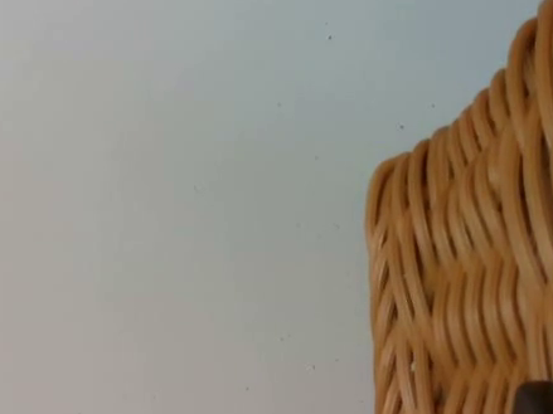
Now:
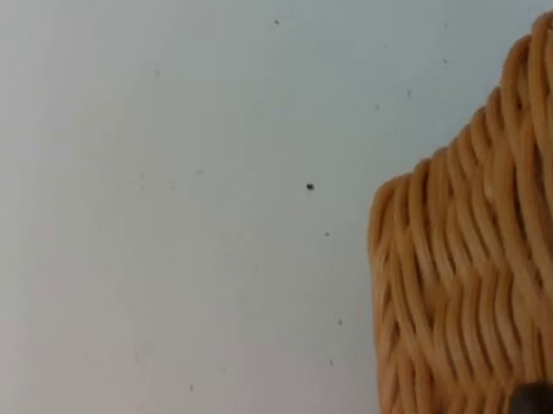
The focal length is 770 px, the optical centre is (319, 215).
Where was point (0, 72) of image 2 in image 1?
[216, 158]
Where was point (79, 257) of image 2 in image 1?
[251, 283]
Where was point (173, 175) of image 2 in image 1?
[315, 235]
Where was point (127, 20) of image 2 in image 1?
[297, 128]
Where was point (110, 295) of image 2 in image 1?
[267, 310]
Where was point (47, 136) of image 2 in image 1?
[239, 202]
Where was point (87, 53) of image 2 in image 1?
[269, 149]
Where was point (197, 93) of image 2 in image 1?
[337, 180]
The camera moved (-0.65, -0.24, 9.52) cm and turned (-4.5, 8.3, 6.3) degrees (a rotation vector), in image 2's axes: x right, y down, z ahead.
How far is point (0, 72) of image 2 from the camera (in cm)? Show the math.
In image 1: (216, 158)
Lens distortion: small
Corrected for the turn = (216, 158) rotated by (4.5, -8.3, -6.3) degrees = (89, 112)
Shift in x = 89 − 0 = 89 px
Pixels from centre = 89 − 319 = -230 px
Depth = (focal length × move right − pixels from centre × move ahead) ÷ shift = (770 × (-0.65) − (-230) × 9.52) ÷ 89 = (-500.5 − (-2189.6)) ÷ 89 = 1689.1 ÷ 89 = 19.0 cm
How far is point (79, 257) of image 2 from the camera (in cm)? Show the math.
In image 1: (251, 283)
Lens distortion: small
Corrected for the turn = (251, 283) rotated by (4.5, -8.3, -6.3) degrees = (142, 237)
Shift in x = 142 − 79 = 63 px
Pixels from centre = 142 − 319 = -177 px
Depth = (focal length × move right − pixels from centre × move ahead) ÷ shift = (770 × (-0.65) − (-177) × 9.52) ÷ 63 = (-500.5 − (-1685.04)) ÷ 63 = 1184.54 ÷ 63 = 18.8 cm
